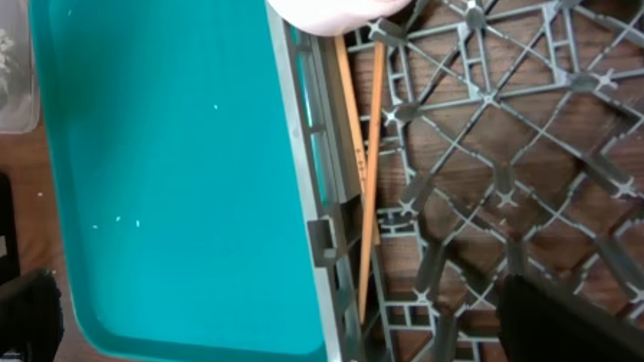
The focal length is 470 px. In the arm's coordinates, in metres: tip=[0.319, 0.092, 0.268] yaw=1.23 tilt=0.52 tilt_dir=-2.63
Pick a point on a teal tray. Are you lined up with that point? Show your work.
Teal tray: pixel (193, 290)
Where the gripper would land: (428, 141)
Gap right in the picture ~ -0.210 m
Gap up in the picture ~ -0.157 m
Picture right, in the arm's axes = (cos(yaw), sin(yaw)) = (cos(1.23), sin(1.23)) = (0.334, 0.942)
Picture up, in the arm's axes = (-sin(yaw), cos(yaw)) = (-0.942, 0.334)
Move = gap right * picture right + gap up * picture up = -0.210 * (0.334, 0.942) + (-0.157) * (-0.942, 0.334) = (0.078, -0.250) m
Target = tip + move = (0.319, 0.092) + (0.078, -0.250) = (0.397, -0.158) m
Distance to move = sqrt(0.078**2 + (-0.250)**2) = 0.262 m
Lined up (within 0.02 m)? 0.262 >= 0.02, so no
